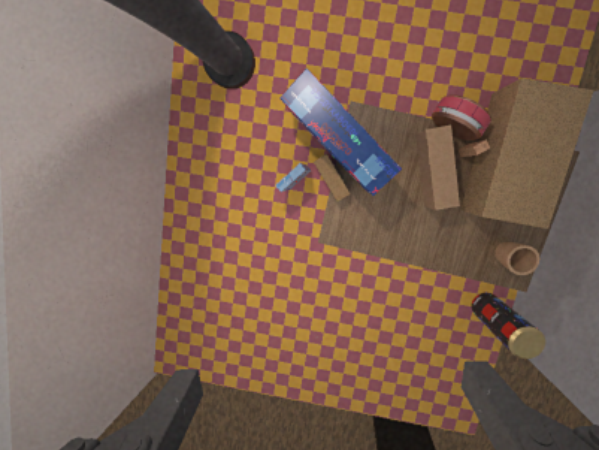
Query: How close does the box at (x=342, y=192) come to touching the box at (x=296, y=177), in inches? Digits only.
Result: 0.5
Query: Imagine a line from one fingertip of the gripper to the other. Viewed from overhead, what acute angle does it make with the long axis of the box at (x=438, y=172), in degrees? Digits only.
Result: 82
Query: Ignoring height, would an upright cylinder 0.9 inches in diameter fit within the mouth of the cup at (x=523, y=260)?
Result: Yes
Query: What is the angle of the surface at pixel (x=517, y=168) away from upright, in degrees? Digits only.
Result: 90
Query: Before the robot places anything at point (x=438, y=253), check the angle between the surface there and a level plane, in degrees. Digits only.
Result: 0
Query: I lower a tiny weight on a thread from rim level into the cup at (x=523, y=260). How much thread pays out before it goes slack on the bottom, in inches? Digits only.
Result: 1.8
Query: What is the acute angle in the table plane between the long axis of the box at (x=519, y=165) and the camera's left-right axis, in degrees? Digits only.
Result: 80
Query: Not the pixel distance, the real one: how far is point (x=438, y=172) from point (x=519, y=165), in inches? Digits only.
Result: 4.5
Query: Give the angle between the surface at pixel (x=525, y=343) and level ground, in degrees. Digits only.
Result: 0
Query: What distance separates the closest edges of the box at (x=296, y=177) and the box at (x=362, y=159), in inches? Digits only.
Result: 1.8
